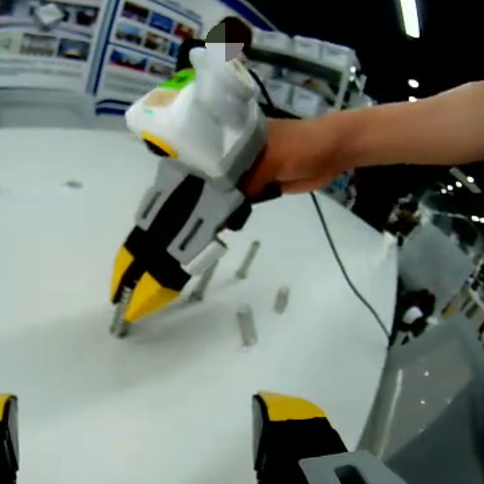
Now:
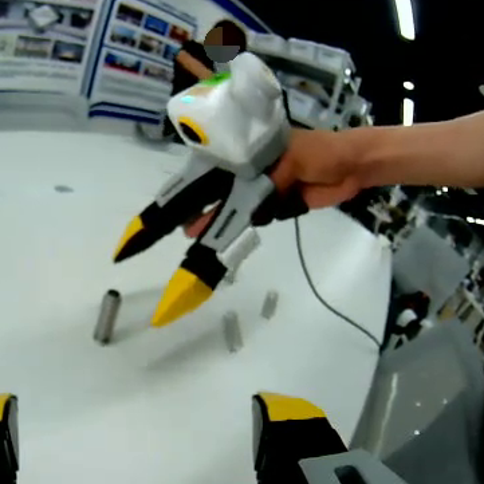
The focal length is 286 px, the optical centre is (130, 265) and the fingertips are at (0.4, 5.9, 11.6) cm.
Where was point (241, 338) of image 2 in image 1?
[255, 332]
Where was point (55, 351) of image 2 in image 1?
[59, 349]
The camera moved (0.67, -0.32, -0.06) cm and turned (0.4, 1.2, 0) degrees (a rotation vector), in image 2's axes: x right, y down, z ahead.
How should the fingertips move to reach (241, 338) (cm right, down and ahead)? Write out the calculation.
Same point in image 1: (255, 332)
Lens distortion: too large to triangulate
Estimated depth ~ 29.3 cm
Right of the camera ~ 12.3 cm
Down from the camera ~ 8.2 cm
Offset = (right, down, depth) - fingertips = (12.3, 8.2, 29.3) - (0.4, 5.9, 11.6) = (11.9, 2.3, 17.7) cm
If I closed now, would that point be between the fingertips? no
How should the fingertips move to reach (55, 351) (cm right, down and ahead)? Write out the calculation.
Same point in image 1: (59, 349)
Lens distortion: small
With the camera's turn undone = (59, 349) rotated by (-0.4, -1.2, 0) degrees = (52, 352)
Shift in x = 52 - 55 = -3 px, too small to triangulate
Estimated depth ~ 23.5 cm
Right of the camera ~ -6.5 cm
Down from the camera ~ 7.6 cm
Offset = (right, down, depth) - fingertips = (-6.5, 7.6, 23.5) - (0.4, 5.9, 11.6) = (-6.9, 1.7, 11.9) cm
If I closed now, would that point be between the fingertips? no
